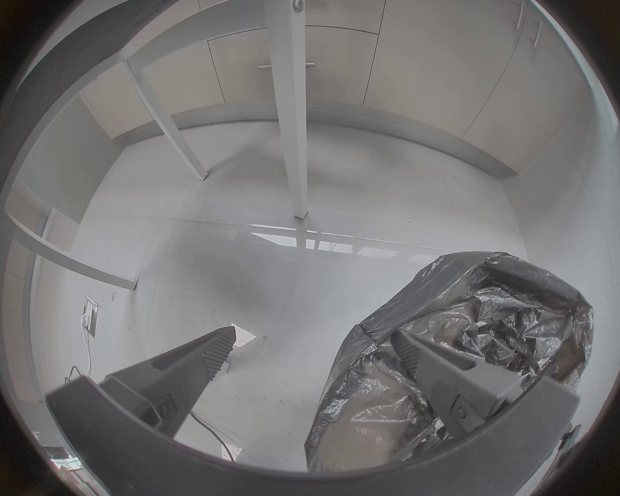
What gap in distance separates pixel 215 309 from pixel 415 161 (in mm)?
725

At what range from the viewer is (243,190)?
1.353 ft

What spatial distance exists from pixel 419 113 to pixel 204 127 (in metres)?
0.816

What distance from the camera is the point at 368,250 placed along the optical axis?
1.189ft

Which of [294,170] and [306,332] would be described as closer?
[294,170]

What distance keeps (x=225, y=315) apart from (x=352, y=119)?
0.706 metres

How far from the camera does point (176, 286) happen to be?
1.047ft

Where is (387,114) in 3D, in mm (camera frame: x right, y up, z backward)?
(251, 438, -426)

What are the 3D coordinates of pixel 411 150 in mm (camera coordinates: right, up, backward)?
(369, 359, -501)

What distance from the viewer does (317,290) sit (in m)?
0.330

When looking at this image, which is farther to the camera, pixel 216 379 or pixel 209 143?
pixel 209 143

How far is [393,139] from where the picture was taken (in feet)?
1.700

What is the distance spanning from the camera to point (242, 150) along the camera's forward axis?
1.545 feet

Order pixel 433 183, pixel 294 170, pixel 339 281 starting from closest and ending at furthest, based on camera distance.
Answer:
pixel 294 170 → pixel 339 281 → pixel 433 183

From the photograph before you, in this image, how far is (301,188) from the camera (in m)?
0.288

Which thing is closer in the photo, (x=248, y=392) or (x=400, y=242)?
(x=248, y=392)

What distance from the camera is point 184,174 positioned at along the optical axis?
43.7 centimetres

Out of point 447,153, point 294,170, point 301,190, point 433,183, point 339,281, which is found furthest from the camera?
point 447,153

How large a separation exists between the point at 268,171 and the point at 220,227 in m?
0.204

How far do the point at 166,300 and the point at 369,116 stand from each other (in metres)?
0.808

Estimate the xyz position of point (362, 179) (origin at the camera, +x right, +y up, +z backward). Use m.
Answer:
(0.144, 0.192, -0.435)

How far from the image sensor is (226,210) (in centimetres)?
39.0

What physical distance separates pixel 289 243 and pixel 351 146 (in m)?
0.390
